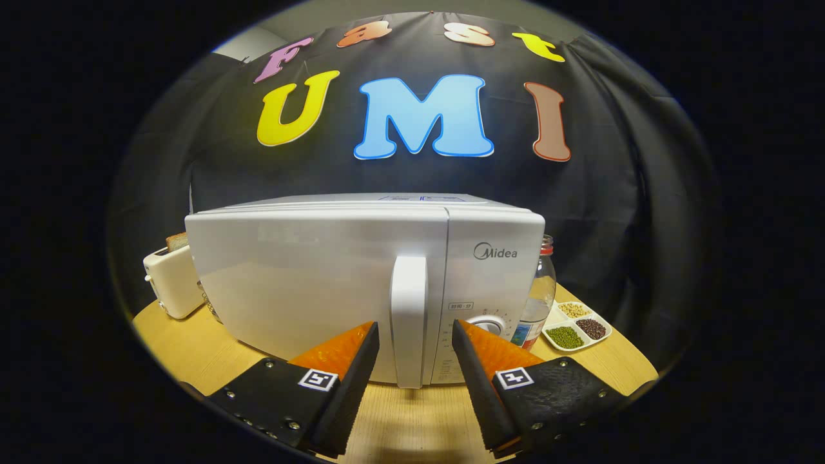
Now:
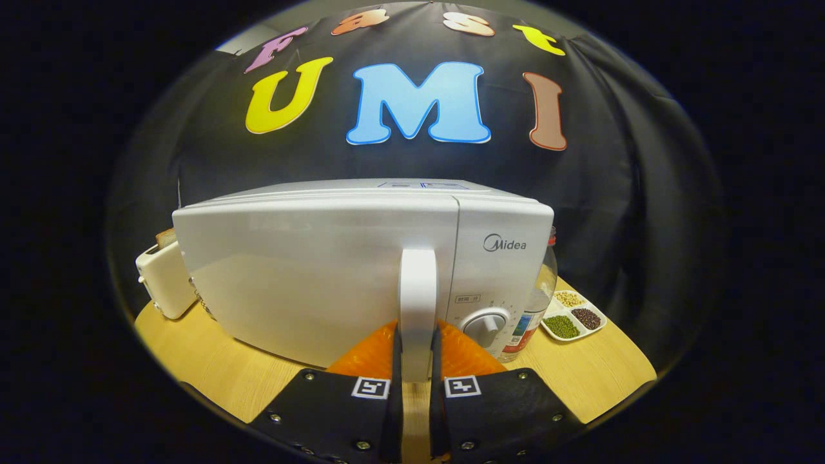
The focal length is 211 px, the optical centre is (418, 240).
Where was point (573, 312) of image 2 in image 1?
[578, 322]
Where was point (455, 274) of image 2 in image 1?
[447, 281]
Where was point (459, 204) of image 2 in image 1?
[449, 214]
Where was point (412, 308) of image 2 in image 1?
[402, 312]
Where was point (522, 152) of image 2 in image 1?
[526, 164]
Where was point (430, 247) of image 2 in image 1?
[422, 255]
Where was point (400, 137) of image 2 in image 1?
[405, 152]
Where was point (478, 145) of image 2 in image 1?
[482, 159]
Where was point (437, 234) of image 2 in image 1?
[428, 242]
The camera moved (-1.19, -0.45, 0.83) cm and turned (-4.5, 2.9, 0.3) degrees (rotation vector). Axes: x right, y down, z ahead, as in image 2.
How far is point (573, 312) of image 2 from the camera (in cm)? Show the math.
Match in image 1: (578, 322)
Lens distortion: too large to triangulate
Depth by eye ≈ 29.8 cm
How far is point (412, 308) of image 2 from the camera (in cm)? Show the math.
Match in image 1: (402, 312)
Lens distortion: too large to triangulate
Depth by eye ≈ 10.6 cm
